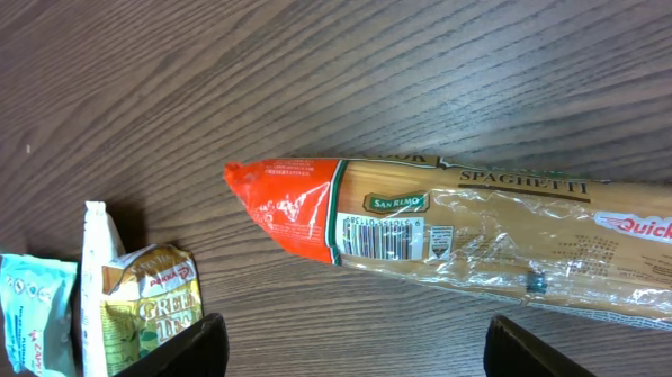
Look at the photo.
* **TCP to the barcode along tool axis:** 0.086 m.
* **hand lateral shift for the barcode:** Right 0.013 m.
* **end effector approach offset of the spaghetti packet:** 0.077 m.
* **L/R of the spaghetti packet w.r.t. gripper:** Right.
